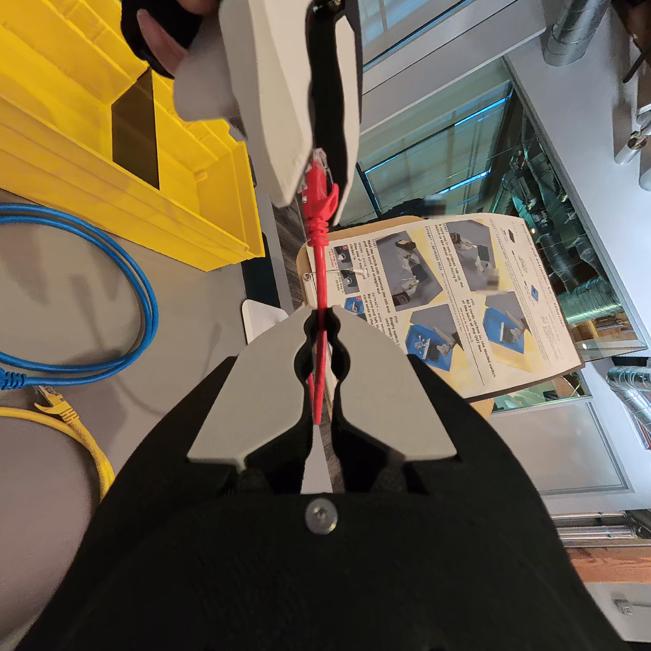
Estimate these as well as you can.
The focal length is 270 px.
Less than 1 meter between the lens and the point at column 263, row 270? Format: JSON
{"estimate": true}
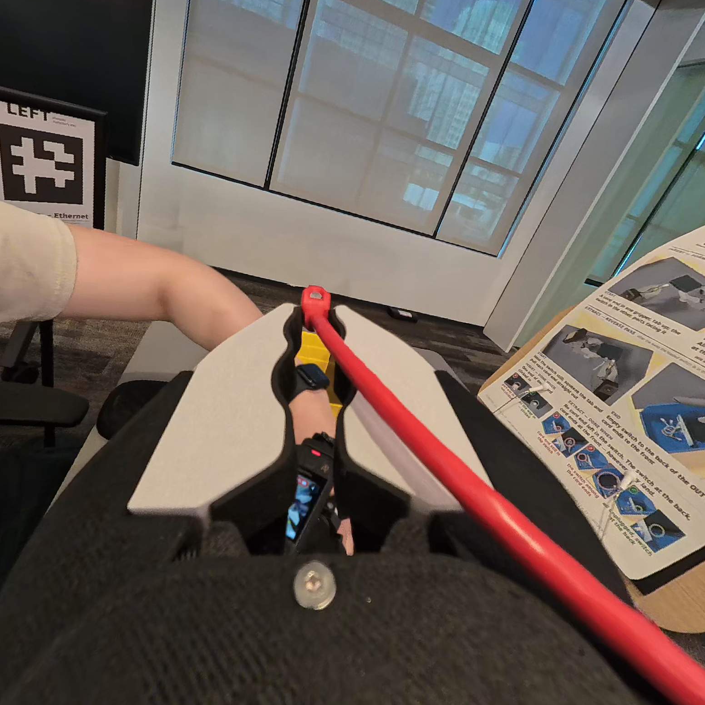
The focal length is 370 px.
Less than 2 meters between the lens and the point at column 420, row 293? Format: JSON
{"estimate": false}
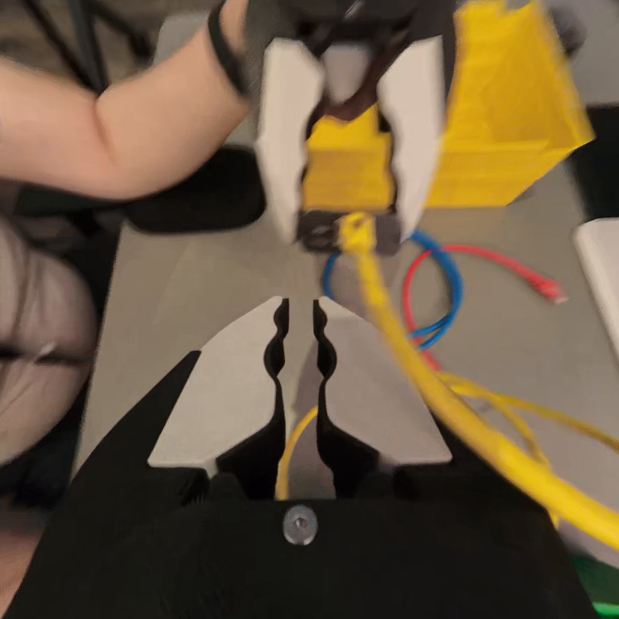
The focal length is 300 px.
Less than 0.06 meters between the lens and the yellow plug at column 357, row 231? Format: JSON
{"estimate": false}
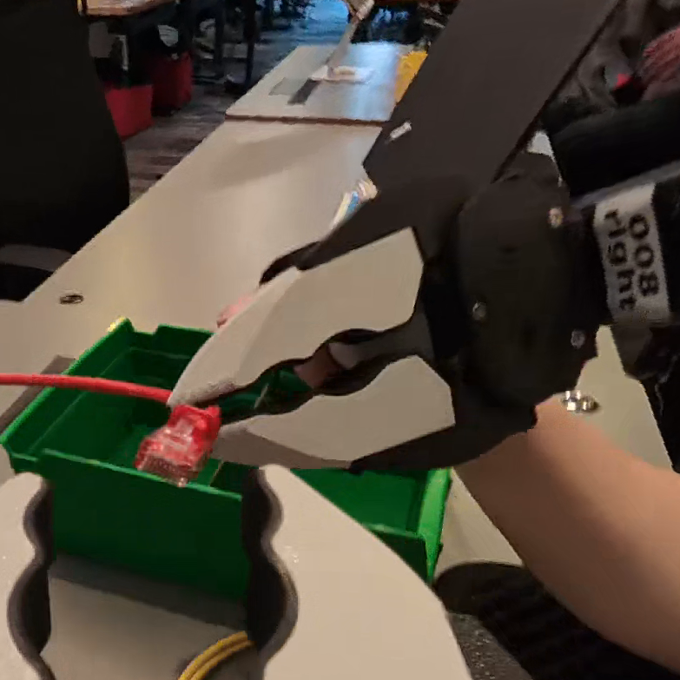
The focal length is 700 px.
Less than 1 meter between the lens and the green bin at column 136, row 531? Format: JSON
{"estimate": true}
